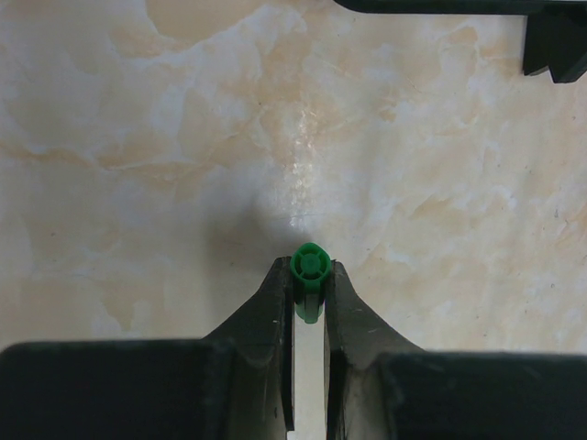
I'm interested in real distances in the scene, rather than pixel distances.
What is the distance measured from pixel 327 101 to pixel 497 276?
0.437ft

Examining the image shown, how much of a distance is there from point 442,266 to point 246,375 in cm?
15.7

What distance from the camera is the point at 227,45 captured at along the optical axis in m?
0.123

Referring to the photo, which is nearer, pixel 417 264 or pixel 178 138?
pixel 178 138

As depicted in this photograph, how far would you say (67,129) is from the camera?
0.114m

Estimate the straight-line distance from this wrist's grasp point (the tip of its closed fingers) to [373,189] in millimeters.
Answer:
42

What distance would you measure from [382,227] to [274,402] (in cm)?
10.4

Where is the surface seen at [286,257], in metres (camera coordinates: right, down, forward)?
(-0.002, 0.014, 0.149)

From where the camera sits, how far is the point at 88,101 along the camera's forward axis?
114 mm

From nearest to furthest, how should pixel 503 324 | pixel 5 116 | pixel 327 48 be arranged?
pixel 5 116
pixel 327 48
pixel 503 324

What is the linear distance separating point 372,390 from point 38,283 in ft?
0.384

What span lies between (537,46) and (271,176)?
12.4cm

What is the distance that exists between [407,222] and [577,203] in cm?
11.4

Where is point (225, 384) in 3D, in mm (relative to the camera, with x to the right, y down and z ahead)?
(-7, 18, 43)

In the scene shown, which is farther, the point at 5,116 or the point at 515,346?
the point at 515,346

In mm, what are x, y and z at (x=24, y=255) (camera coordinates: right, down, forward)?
(-80, 10, 119)

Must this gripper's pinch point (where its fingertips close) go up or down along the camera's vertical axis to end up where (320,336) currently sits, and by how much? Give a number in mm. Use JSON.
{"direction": "down", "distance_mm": 31}

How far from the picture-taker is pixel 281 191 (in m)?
0.143

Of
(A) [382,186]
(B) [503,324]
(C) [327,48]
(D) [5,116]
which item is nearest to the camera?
(D) [5,116]

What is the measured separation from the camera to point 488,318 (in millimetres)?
209

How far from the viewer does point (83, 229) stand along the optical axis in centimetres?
12.3

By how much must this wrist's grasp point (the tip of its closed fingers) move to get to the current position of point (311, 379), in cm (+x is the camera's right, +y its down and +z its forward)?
(0.2, 5.2, 2.6)

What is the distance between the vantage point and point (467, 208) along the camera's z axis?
0.590 ft

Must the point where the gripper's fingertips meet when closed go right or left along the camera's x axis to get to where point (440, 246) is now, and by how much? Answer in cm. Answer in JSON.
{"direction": "right", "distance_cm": 6.2}

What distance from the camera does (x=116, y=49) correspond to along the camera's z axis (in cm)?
11.3

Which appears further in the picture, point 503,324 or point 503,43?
point 503,324

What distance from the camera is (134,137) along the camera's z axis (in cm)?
12.1
